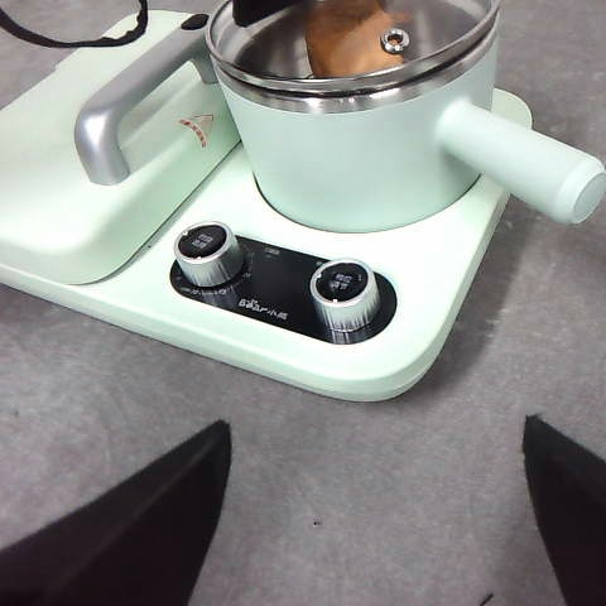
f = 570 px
Give the horizontal offset in the image from the fingertips to the small steamer at x=357, y=144. -> left 8 mm
Relative to the gripper's current aim, how far over and up or down is the orange-brown potatoes at x=340, y=38? -> left 19 mm / up 93 mm
Compute the distance along the gripper's forward axis from the finger tips to the orange-brown potatoes at x=340, y=38. -> roughly 239 mm
In the approach direction, what's the distance between the fingertips and the small steamer at x=357, y=144? -> roughly 188 mm
